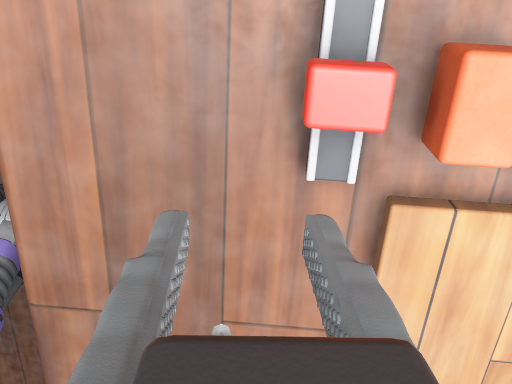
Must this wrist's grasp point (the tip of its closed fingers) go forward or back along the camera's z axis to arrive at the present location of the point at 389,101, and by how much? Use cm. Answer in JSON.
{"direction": "forward", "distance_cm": 15.7}

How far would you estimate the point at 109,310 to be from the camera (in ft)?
0.339

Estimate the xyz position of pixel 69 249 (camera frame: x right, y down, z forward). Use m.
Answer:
(-0.207, 0.064, 0.485)

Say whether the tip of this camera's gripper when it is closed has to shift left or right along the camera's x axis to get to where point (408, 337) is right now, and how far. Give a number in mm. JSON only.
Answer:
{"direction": "right", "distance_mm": 39}

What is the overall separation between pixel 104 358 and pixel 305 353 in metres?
0.057

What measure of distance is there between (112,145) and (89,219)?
0.092 metres

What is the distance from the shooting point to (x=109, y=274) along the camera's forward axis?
496mm

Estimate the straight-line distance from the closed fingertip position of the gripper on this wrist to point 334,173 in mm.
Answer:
244

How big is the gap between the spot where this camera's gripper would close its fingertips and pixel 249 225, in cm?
29.0

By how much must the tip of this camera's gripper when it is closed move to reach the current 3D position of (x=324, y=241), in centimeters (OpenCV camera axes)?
(2.6, 0.1, -2.3)

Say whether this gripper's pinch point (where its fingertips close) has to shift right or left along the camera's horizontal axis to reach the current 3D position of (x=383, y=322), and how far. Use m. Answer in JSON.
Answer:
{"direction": "right", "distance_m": 0.034}

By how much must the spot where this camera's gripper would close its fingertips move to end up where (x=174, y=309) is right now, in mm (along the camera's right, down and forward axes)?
(-20, 18, -44)

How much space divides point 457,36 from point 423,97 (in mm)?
55

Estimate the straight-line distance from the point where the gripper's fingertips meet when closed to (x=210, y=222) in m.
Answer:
0.295

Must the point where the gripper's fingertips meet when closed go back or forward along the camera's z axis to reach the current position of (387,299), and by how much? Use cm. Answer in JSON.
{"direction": "back", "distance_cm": 5.4}

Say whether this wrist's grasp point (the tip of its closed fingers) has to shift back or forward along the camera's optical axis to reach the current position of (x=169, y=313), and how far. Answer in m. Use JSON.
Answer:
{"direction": "back", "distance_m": 0.054}

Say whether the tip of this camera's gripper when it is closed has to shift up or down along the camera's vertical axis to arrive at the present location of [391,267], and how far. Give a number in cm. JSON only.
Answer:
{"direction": "down", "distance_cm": 6.0}

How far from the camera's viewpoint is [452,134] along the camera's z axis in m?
0.343

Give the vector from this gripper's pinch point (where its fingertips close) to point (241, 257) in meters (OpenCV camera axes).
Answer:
(-0.012, 0.056, 0.307)

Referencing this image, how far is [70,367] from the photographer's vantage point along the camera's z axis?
563mm
